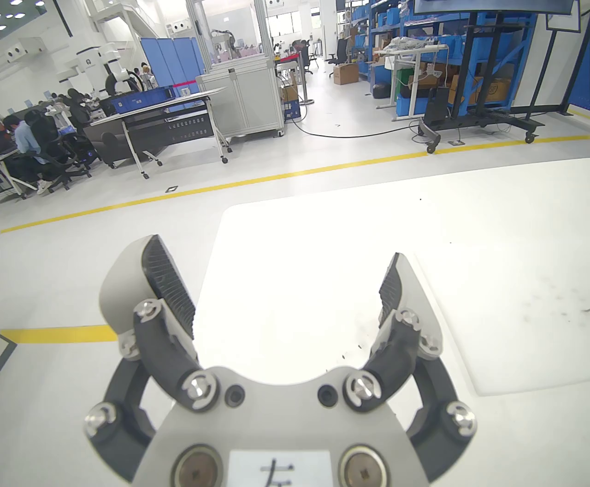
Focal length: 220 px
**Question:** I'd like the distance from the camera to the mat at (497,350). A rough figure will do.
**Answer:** roughly 0.2 metres

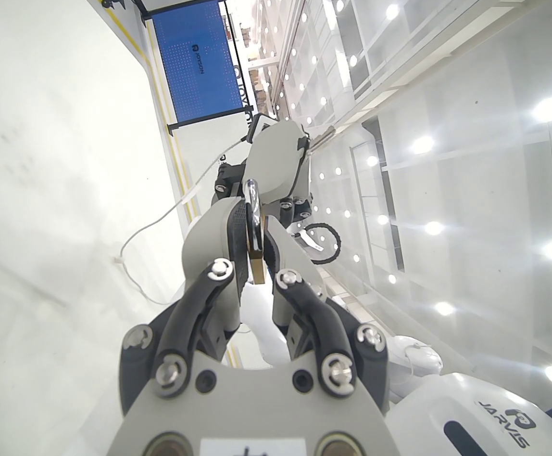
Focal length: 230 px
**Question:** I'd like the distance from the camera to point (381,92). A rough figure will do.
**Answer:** roughly 3.6 metres

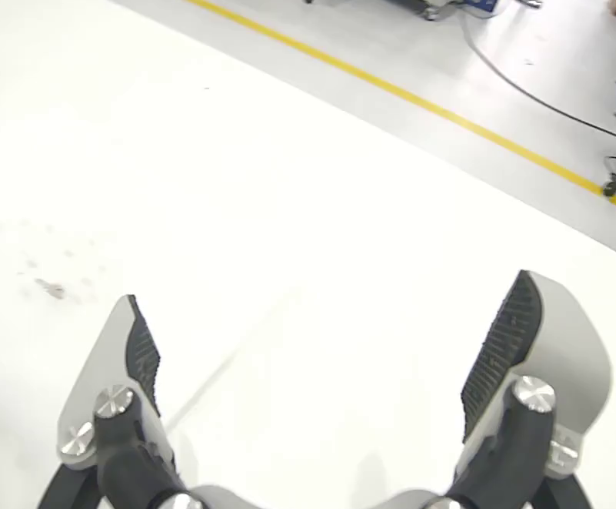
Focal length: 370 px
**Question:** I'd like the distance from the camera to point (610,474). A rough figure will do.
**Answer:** roughly 0.2 metres

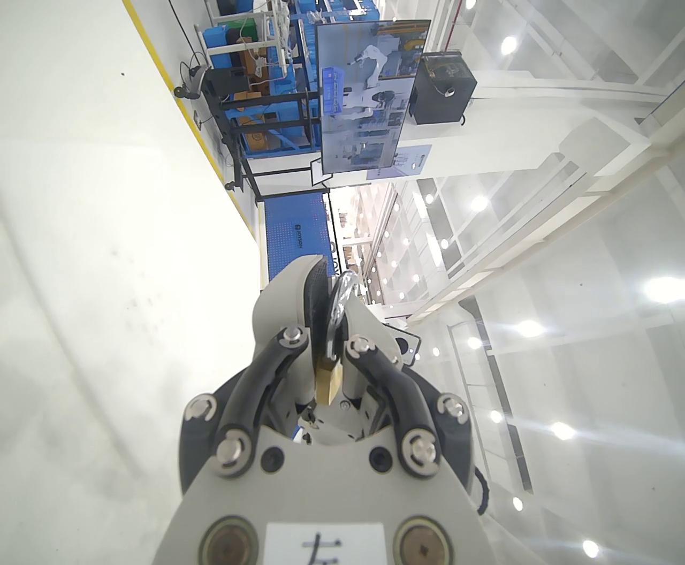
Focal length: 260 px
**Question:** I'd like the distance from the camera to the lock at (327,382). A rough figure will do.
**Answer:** roughly 0.1 metres

